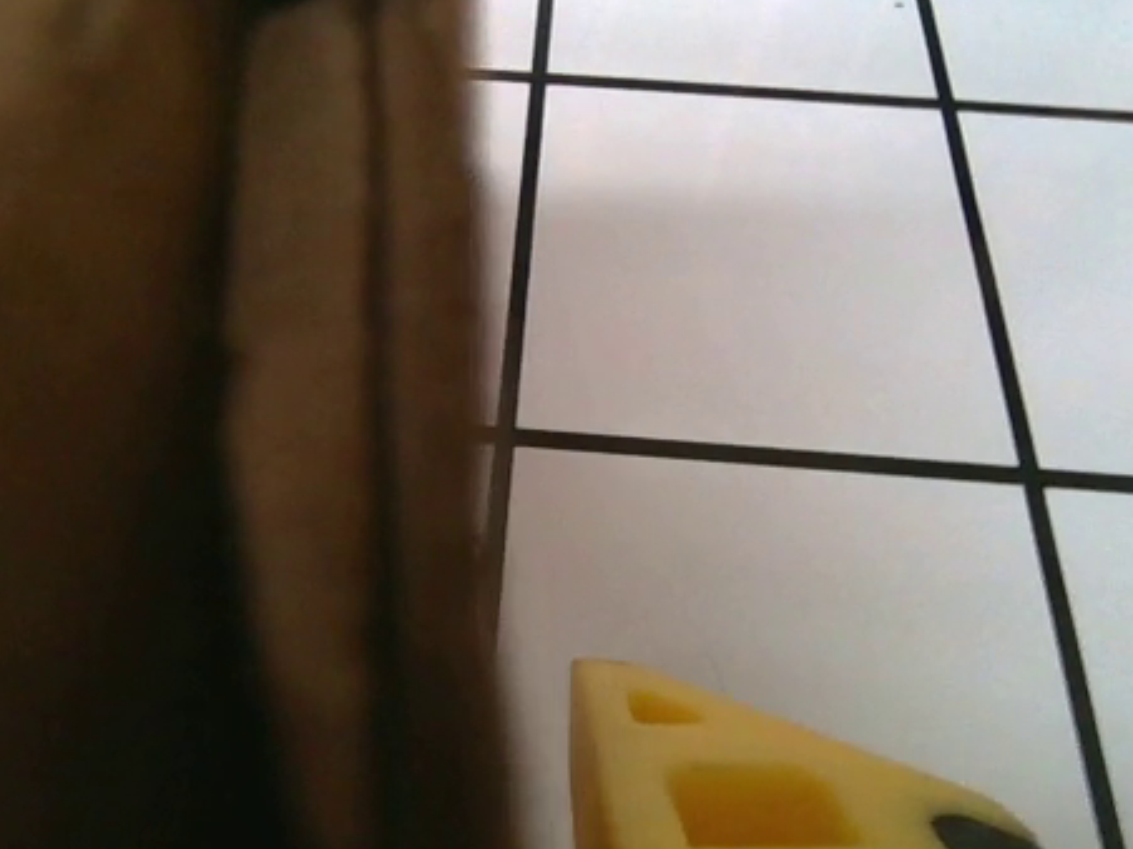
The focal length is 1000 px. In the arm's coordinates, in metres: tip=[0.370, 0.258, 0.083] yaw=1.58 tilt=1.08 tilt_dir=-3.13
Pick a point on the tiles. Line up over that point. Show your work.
Tiles: at (820, 290)
Going straight down, the gripper lands at: (518, 844)
Gap right in the picture ≈ 0.067 m
Gap up in the picture ≈ 0.105 m
Picture right, in the arm's axes = (cos(yaw), sin(yaw)) = (cos(1.58), sin(1.58)) = (-0.009, 1.000)
Picture up, in the arm's axes = (-sin(yaw), cos(yaw)) = (-1.000, -0.009)
Move = gap right × picture right + gap up × picture up = 0.067 × (-0.009, 1.000) + 0.105 × (-1.000, -0.009) = (-0.106, 0.066) m
Target = tip + move = (0.370, 0.258) + (-0.106, 0.066) = (0.264, 0.324) m
Length of the move = √((-0.106)² + 0.066²) = 0.125 m
Already lined up (within 0.02 m)? 0.125 ≥ 0.02, so no
